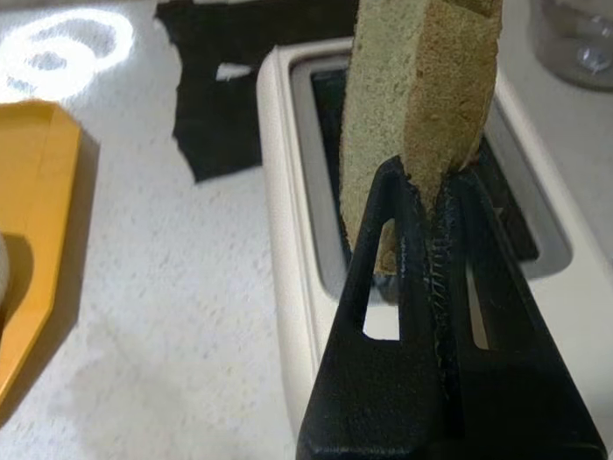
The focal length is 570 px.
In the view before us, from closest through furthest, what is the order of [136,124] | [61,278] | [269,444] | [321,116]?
[321,116] → [269,444] → [61,278] → [136,124]

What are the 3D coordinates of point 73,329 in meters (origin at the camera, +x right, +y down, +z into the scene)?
(-0.146, 0.062, 0.380)

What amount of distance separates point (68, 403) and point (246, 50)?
349 mm

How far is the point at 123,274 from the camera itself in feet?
1.316

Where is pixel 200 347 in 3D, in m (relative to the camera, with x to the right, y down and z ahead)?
(-0.063, 0.072, 0.361)

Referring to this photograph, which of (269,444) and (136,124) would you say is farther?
(136,124)

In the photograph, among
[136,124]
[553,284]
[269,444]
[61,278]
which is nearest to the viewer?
[553,284]

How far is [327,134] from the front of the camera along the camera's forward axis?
0.244 meters

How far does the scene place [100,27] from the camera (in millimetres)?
594

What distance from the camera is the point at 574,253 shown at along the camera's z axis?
19.9 cm

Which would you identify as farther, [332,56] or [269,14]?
[269,14]

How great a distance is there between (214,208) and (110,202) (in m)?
0.080

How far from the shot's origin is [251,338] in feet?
1.180

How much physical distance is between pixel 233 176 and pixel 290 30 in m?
0.204

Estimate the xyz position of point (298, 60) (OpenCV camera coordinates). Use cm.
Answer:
(-0.4, -8.3, 27.8)

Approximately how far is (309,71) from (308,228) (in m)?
0.099

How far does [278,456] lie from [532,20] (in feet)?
1.448

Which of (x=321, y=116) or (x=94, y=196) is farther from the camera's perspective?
(x=94, y=196)

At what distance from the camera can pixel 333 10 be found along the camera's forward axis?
0.583 meters

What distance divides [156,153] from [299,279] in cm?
30.9

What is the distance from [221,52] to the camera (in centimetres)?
55.2

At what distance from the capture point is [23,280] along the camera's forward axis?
1.262ft

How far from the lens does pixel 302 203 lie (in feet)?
0.702
